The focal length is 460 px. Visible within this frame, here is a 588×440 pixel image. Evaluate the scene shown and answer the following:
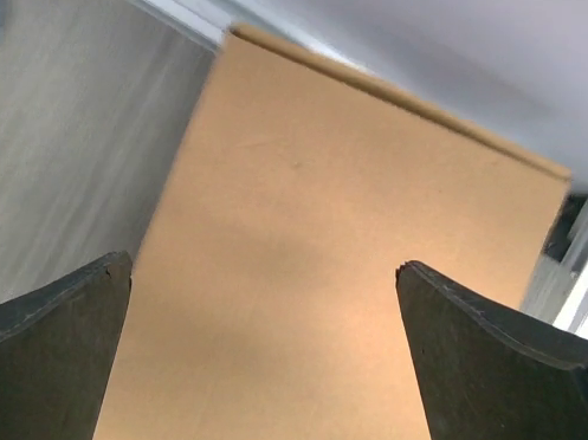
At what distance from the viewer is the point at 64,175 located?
10.19 inches

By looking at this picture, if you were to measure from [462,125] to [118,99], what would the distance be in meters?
0.19

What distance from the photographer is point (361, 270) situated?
0.23 meters

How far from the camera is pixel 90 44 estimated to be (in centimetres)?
25.7

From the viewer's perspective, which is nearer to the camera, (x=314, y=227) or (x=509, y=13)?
(x=509, y=13)

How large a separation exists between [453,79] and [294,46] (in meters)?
0.08

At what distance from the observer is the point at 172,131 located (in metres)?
0.27

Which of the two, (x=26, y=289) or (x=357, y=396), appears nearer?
(x=357, y=396)

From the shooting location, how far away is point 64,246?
261 millimetres

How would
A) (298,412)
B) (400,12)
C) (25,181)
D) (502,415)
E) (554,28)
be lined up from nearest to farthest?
(502,415) → (554,28) → (400,12) → (298,412) → (25,181)

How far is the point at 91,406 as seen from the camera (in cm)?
11.8

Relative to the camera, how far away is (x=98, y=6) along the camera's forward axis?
0.26m

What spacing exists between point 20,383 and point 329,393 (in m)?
0.17

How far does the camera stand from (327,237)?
8.70 inches

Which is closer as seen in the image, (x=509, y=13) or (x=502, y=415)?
(x=502, y=415)

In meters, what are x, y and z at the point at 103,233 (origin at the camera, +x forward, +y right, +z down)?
(0.264, -0.111, 0.008)

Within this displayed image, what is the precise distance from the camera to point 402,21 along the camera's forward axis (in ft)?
0.67

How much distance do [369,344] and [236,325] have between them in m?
0.07

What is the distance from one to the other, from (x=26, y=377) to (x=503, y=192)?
0.22 meters

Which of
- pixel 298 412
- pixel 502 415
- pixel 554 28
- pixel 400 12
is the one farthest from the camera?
pixel 298 412

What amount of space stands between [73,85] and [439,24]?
0.646ft

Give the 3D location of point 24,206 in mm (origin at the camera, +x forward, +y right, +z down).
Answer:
(256, -154, -8)

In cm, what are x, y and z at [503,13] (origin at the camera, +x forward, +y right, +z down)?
(16.8, 7.5, -7.4)
